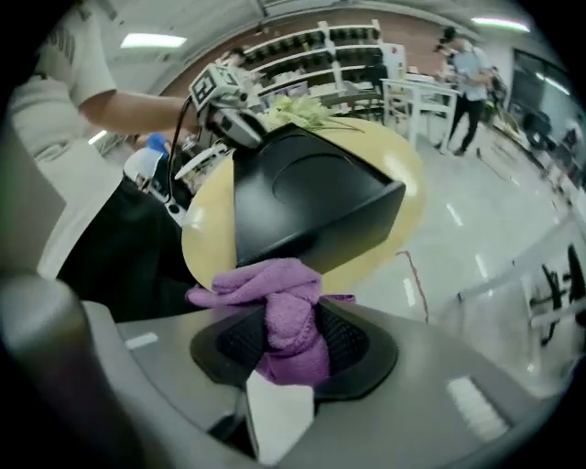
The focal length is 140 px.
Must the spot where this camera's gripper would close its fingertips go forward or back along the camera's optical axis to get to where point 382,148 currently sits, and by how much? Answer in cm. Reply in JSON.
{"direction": "forward", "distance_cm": 13.6}

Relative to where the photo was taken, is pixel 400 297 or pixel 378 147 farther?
pixel 400 297

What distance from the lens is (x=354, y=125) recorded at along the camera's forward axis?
1.102 feet

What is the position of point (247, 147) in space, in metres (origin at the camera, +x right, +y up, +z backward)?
(-0.086, 0.144, -0.218)

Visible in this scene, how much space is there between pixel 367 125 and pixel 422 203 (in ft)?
1.000

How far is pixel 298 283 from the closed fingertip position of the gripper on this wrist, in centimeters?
3.0

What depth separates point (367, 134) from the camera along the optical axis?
29.0 cm

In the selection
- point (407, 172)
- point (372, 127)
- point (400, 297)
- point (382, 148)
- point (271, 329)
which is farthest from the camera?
point (400, 297)

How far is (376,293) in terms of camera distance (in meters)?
0.720

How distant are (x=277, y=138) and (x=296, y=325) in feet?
0.879

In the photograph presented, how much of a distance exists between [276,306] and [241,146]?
0.262 meters

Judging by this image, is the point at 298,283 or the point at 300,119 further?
the point at 300,119

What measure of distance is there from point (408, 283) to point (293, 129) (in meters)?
0.995

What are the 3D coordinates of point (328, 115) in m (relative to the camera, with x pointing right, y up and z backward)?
(0.112, 0.387, -0.392)

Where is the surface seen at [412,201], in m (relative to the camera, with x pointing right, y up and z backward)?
(0.174, 0.039, -0.167)

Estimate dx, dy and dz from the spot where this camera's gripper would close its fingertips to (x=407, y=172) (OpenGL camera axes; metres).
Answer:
(0.203, 0.149, -0.084)

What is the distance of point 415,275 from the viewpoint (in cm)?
68.6

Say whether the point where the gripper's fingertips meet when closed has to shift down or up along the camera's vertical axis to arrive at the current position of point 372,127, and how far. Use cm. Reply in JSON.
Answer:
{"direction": "up", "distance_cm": 33.4}

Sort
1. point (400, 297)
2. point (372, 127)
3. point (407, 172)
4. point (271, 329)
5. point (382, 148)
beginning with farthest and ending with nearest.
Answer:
1. point (400, 297)
2. point (372, 127)
3. point (382, 148)
4. point (407, 172)
5. point (271, 329)

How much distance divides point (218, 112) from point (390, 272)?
106.6 centimetres

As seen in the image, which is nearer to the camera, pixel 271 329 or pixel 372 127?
pixel 271 329

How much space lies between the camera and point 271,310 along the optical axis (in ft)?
0.257

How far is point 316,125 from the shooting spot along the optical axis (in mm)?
384

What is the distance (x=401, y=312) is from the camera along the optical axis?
1.983 ft

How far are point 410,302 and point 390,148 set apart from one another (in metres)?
0.869

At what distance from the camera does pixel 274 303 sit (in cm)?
7.9

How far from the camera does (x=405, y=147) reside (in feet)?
0.751
